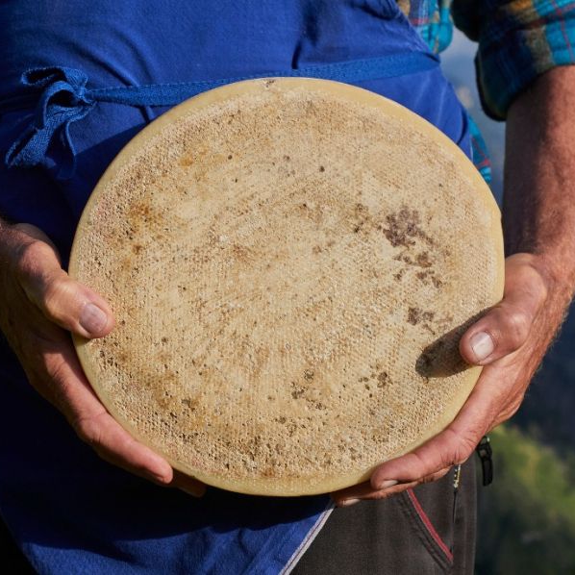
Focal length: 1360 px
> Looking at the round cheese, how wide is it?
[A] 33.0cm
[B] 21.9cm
[A]
